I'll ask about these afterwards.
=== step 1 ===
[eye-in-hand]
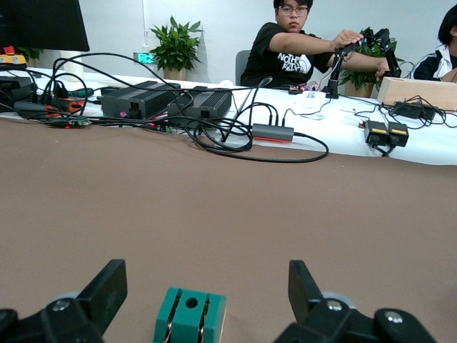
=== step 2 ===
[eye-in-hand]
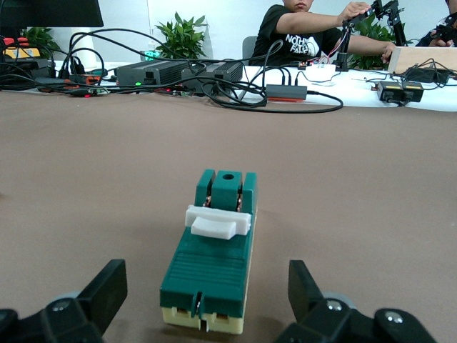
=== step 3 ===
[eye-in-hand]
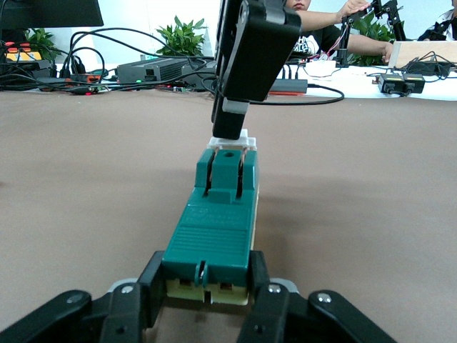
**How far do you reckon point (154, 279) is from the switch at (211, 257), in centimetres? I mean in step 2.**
5.0cm

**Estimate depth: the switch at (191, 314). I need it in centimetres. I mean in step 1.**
18.6cm

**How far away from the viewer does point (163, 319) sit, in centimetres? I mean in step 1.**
18.2cm

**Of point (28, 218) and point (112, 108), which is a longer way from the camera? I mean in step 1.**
point (112, 108)

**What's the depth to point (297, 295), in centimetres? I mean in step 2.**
13.1cm

